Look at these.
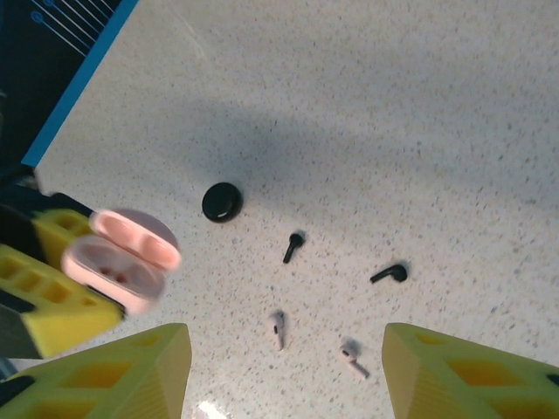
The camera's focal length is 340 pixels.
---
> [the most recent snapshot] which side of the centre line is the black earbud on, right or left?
Right
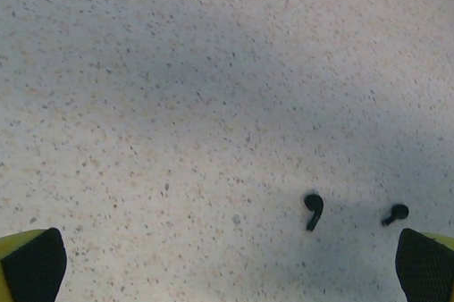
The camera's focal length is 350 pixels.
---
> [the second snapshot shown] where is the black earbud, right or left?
Right
